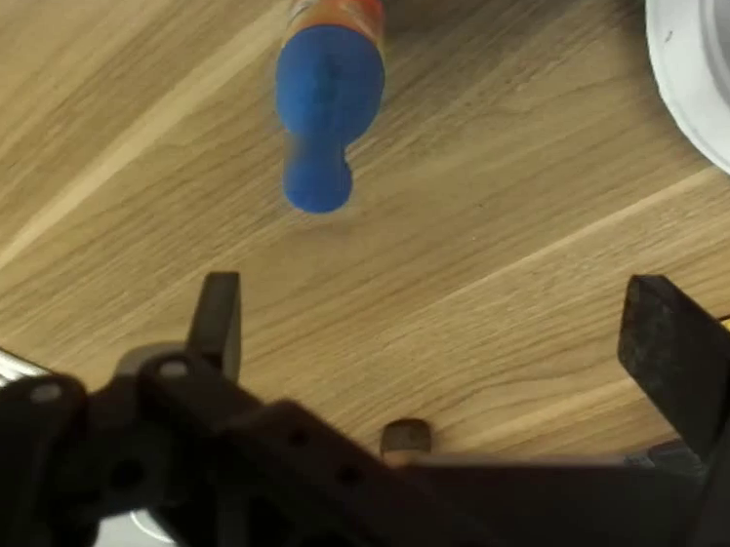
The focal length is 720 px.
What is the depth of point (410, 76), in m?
0.276
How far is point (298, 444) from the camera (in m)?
0.090
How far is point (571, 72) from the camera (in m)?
0.268
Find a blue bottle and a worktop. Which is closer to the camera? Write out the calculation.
Blue bottle: at (326, 84), depth ≈ 19.4 cm
Worktop: at (501, 167), depth ≈ 29.9 cm
Comparison: 19.4 < 29.9
Closer to the camera: blue bottle
